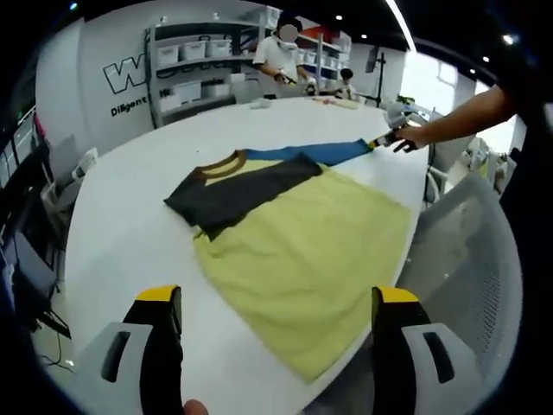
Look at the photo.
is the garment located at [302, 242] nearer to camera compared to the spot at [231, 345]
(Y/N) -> N
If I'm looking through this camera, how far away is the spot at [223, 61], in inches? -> 79.3
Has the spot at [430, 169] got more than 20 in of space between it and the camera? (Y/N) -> Y
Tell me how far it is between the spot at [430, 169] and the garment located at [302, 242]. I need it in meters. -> 0.914
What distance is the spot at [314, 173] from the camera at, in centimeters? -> 40.6
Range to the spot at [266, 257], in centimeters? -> 24.4
